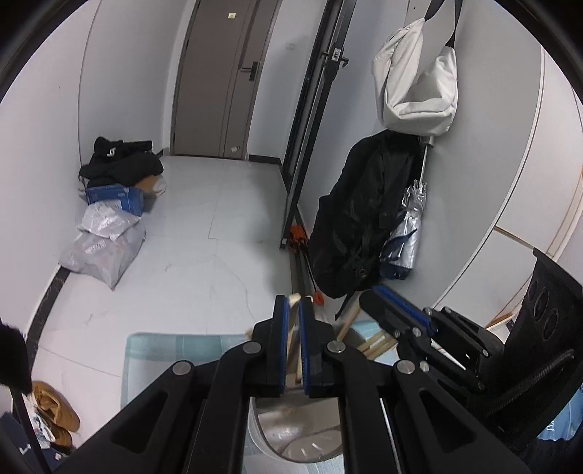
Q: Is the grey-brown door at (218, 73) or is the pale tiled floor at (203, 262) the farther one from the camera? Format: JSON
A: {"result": "grey-brown door"}
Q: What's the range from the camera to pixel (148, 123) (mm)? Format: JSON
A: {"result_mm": 1452}
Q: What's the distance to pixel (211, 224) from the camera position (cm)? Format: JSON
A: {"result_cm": 125.9}
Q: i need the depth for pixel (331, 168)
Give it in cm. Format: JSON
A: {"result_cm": 97.8}
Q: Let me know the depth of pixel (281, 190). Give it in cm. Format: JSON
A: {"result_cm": 184.7}
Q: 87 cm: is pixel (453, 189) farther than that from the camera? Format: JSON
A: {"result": false}
